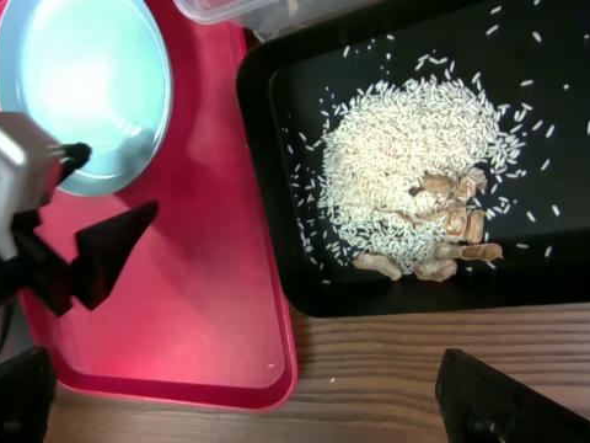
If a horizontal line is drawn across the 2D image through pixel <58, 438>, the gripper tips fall above it.
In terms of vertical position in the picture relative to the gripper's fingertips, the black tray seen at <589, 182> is further up.
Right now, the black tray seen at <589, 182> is 0.25 m from the gripper tips.
